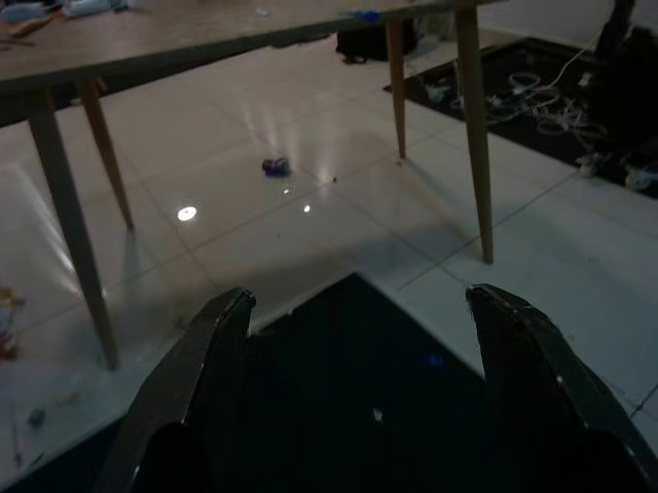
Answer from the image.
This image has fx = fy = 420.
[request] is point x=20, y=445 more distant from the lens than point x=282, y=174
Return a boolean.
[reply] false
[request] Could you check if point x=74, y=203 is closer to the camera than 1.7 m? Return a boolean.
[reply] true
[request] Could you estimate how far point x=214, y=319 is from the camera? I need it in metres. Number only.
[reply] 0.089
[request] Tell me how far it is between point x=74, y=203 and point x=214, y=319. I need it in metres. Number only.
[reply] 0.836
[request] Point x=50, y=453 further away than point x=115, y=338? Return a boolean.
[reply] false
